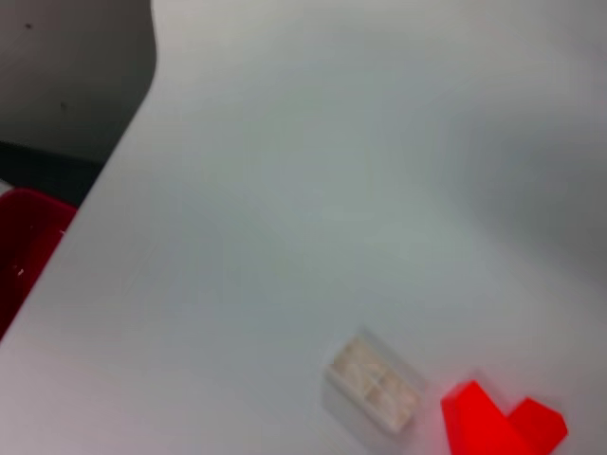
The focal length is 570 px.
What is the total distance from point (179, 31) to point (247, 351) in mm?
139

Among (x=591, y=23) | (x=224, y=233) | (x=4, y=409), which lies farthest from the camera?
(x=591, y=23)

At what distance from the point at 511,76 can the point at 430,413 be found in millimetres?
152

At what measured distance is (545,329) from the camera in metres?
0.218

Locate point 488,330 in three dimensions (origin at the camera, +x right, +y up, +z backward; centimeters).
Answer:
(6.7, -3.7, -21.6)

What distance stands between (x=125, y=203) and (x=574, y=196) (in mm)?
180

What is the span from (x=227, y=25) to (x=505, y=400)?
7.42 inches

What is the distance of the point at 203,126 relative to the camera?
9.14 inches

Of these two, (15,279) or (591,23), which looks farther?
(15,279)

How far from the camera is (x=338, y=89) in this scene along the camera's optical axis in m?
0.246

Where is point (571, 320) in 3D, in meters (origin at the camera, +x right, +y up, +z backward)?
(0.100, -0.034, -0.221)

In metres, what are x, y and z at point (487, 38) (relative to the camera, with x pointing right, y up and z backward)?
(0.081, 0.088, -0.265)

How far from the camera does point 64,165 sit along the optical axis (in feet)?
3.145

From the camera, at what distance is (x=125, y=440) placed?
0.188 m

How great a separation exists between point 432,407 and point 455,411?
0.010 meters

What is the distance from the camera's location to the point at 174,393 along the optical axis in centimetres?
19.5

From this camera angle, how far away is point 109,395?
0.192m

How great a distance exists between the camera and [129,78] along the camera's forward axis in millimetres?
727

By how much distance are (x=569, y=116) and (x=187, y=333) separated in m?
0.186

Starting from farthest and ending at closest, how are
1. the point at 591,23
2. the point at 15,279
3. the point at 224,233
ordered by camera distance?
the point at 15,279, the point at 591,23, the point at 224,233

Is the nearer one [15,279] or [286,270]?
[286,270]

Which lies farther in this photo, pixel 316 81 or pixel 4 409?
pixel 316 81

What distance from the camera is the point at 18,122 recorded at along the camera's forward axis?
89.2cm
